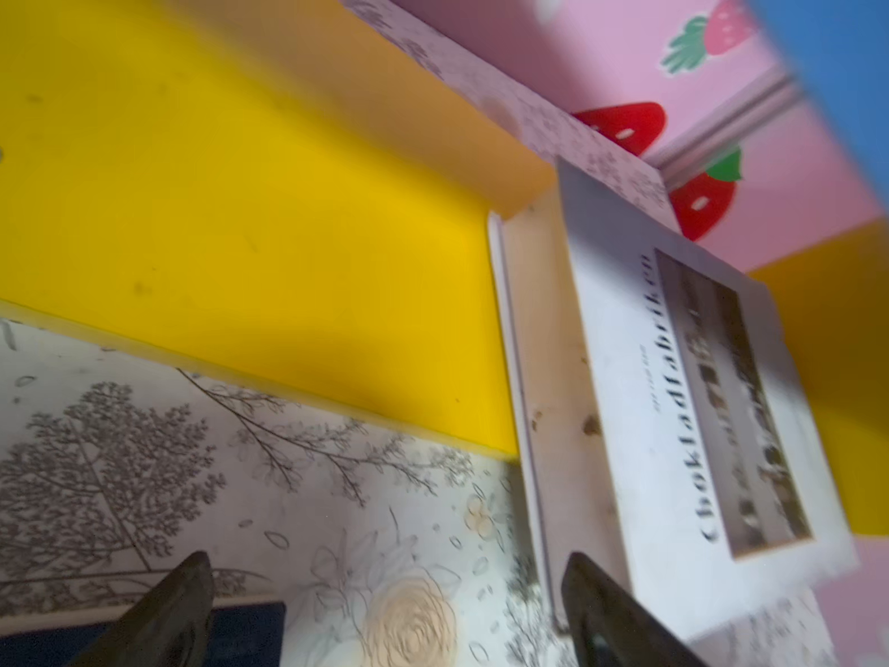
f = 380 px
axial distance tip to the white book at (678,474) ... 2.3 in
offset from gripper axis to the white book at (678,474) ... Right 4.9 in and down 1.0 in
